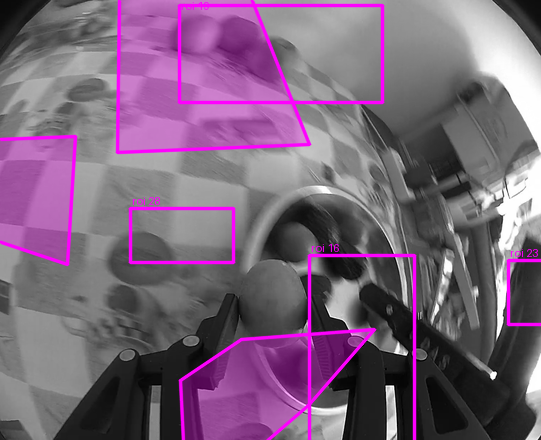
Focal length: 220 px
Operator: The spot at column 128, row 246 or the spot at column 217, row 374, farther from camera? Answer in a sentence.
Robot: It would be the spot at column 128, row 246.
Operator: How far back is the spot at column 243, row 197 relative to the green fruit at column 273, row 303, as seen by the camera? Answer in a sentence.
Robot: The gap is 10.3 cm.
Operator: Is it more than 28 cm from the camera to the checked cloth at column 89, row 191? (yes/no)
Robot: no
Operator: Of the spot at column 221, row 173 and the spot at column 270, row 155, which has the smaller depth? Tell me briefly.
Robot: The spot at column 221, row 173.
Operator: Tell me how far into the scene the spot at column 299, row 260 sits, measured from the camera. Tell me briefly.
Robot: Looks like 18.5 cm.
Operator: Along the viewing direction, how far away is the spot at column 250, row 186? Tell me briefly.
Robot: Roughly 21.1 cm from the viewpoint.
